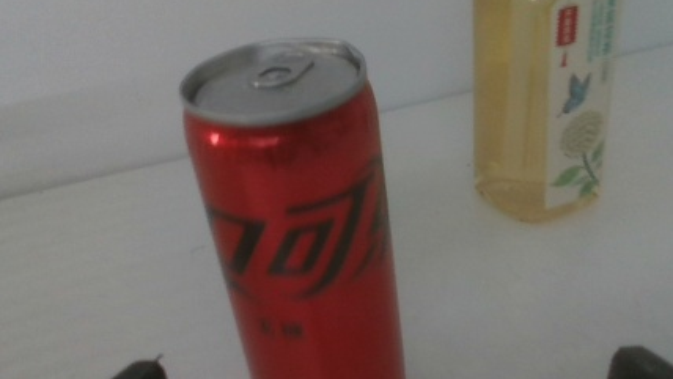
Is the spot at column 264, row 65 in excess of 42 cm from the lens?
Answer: No.
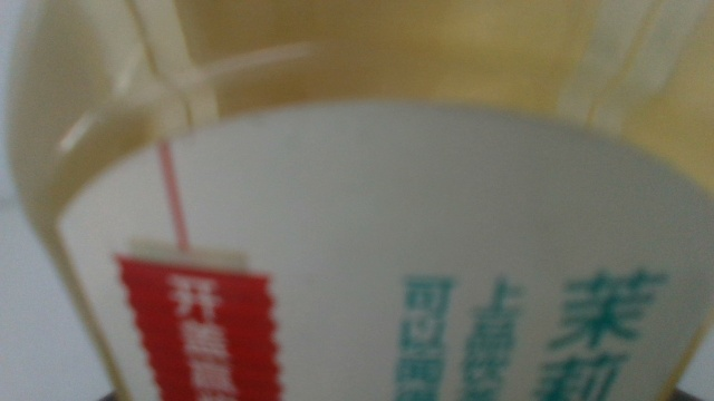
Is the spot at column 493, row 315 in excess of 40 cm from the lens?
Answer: No.
